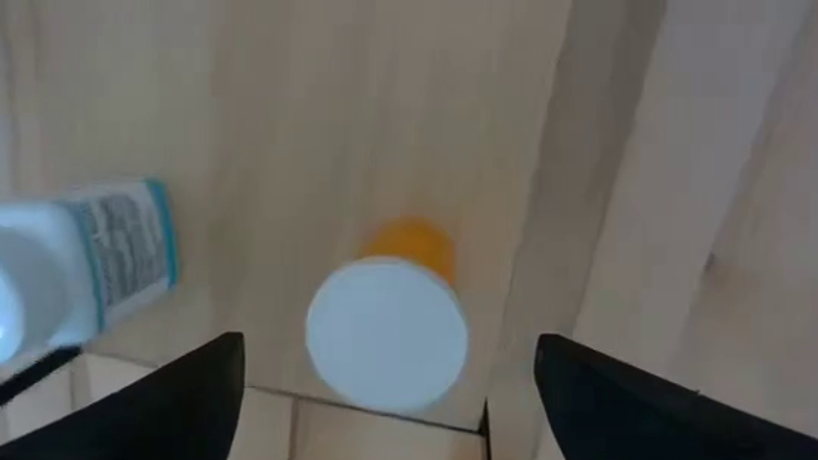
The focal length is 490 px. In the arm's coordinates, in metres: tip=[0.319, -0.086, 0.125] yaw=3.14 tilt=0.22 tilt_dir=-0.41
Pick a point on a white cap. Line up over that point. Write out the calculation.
White cap: pixel (387, 334)
Spot straight below the gripper: (414, 312)
Error right in the picture ≈ -0.008 m
Error up in the picture ≈ -0.008 m
Picture right, in the arm's axes = (cos(yaw), sin(yaw)) = (cos(3.14), sin(3.14)) = (-1.000, 0.002)
Picture up, in the arm's axes = (-sin(yaw), cos(yaw)) = (-0.002, -1.000)
Move = error right × picture right + error up × picture up = -0.008 × (-1.000, 0.002) + (-0.008) × (-0.002, -1.000) = (0.008, 0.008) m
Goal = tip + move = (0.319, -0.086) + (0.008, 0.008) = (0.327, -0.078) m
Distance to move = √(0.008² + 0.008²) = 0.011 m
Lined up before moving (within 0.02 m)? 0.011 < 0.02, so yes
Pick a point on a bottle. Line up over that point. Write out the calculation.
Bottle: pixel (21, 285)
Spot straight below the gripper: (414, 312)
Error right in the picture ≈ -0.112 m
Error up in the picture ≈ 0.008 m
Picture right, in the arm's axes = (cos(yaw), sin(yaw)) = (cos(3.14), sin(3.14)) = (-1.000, 0.002)
Picture up, in the arm's axes = (-sin(yaw), cos(yaw)) = (-0.002, -1.000)
Move = error right × picture right + error up × picture up = -0.112 × (-1.000, 0.002) + 0.008 × (-0.002, -1.000) = (0.112, -0.008) m
Goal = tip + move = (0.319, -0.086) + (0.112, -0.008) = (0.431, -0.094) m
Distance to move = √(0.112² + (-0.008)²) = 0.112 m
Lined up before moving (within 0.02 m)? 0.112 ≥ 0.02, so no
